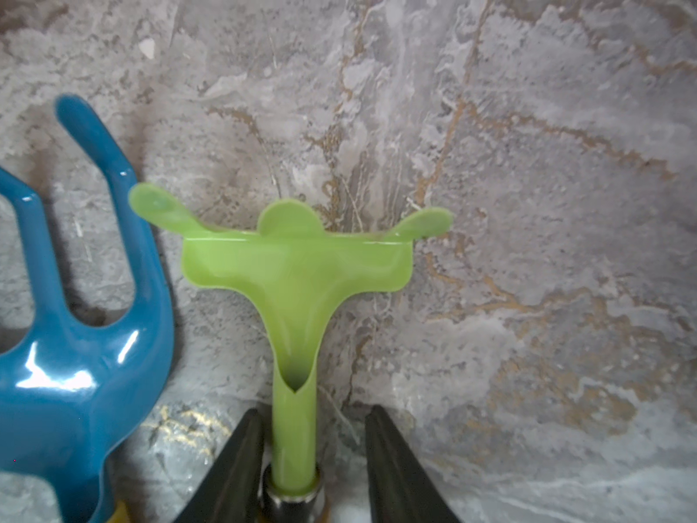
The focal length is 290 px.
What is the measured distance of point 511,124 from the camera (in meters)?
0.10

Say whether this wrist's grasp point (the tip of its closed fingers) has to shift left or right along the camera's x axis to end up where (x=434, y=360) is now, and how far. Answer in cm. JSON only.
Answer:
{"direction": "right", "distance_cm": 3.9}

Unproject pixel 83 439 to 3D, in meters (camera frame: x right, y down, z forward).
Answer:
(-0.085, 0.054, 0.086)

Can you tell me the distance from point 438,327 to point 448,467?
0.152 ft

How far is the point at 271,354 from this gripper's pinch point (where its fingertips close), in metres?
0.03

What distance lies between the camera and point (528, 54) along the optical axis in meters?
0.10

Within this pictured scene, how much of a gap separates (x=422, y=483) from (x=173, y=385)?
0.08 meters

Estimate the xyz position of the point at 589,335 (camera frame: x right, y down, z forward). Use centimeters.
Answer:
(8.2, 2.4, 11.1)

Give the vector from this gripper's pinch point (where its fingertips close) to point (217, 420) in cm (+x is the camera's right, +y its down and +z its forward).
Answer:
(-3.6, 0.2, 0.2)

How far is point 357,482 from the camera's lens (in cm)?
10.4

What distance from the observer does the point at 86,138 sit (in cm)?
8.1

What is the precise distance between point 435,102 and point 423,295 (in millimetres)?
61

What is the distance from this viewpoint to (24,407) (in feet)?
0.27

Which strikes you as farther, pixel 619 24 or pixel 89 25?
pixel 619 24

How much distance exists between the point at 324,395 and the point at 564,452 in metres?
0.09

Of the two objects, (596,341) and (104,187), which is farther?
(596,341)

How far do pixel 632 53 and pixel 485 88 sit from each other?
50mm

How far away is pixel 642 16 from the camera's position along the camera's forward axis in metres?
0.11

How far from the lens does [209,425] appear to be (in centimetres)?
9.7

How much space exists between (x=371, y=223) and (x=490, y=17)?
7.5cm

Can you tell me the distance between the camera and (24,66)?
8.4cm

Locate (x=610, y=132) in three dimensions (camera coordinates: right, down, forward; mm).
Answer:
(88, -41, 109)

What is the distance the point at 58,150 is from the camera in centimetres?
8.7

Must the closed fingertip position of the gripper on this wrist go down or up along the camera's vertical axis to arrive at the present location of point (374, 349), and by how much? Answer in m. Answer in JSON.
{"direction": "up", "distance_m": 0.021}
